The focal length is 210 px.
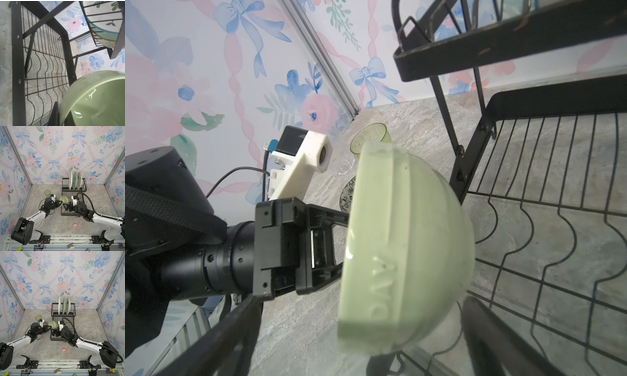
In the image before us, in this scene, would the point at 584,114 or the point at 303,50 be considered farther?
the point at 303,50

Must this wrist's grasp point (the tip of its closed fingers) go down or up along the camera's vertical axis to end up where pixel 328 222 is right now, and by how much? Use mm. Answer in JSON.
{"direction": "up", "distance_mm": 22}

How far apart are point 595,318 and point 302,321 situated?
0.366 metres

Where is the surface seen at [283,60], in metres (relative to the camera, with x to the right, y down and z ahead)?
(-0.267, -0.344, 0.589)

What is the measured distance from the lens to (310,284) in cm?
15.1

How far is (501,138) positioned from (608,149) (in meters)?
0.122

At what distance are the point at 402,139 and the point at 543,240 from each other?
0.338 m

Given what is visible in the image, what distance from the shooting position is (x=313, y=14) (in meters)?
0.578

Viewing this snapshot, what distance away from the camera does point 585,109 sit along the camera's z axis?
309 millimetres

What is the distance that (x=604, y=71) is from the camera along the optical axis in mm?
383

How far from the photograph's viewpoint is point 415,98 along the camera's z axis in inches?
24.57

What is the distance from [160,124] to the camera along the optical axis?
0.402 metres

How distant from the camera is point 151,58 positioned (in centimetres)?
38.2

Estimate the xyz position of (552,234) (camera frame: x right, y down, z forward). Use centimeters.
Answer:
(20.5, 5.0, 26.3)

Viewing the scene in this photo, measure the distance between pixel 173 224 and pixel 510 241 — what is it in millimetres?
342

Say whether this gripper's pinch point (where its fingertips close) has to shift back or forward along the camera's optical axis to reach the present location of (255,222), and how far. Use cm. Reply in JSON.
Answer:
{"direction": "forward", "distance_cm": 5.2}

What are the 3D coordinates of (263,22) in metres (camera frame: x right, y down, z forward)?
(-0.298, -0.411, 0.538)

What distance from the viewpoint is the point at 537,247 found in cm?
26.1

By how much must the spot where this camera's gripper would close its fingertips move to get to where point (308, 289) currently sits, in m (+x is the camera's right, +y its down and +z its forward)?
(-0.042, 0.019, 0.058)

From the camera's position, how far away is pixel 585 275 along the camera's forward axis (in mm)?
230

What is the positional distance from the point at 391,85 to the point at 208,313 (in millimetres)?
745

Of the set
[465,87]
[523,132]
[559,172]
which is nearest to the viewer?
[559,172]

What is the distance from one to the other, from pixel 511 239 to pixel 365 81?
0.584 m

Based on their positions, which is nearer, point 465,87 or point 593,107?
point 593,107

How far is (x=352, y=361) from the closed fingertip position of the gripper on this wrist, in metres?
0.248

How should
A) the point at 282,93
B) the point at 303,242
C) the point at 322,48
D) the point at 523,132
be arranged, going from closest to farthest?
the point at 303,242
the point at 523,132
the point at 282,93
the point at 322,48

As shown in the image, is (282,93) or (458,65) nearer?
(458,65)
